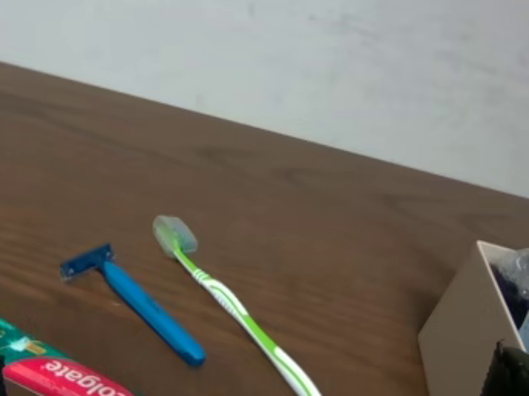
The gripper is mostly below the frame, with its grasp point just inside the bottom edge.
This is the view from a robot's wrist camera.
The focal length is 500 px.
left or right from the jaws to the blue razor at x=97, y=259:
left
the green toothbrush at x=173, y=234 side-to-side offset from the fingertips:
left: 4.9 cm
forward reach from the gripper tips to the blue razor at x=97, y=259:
22.2 cm
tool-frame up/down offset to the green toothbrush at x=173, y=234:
down: 12.1 cm
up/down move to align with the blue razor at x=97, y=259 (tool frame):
down: 11.7 cm
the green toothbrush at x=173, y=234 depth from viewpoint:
38.4 cm
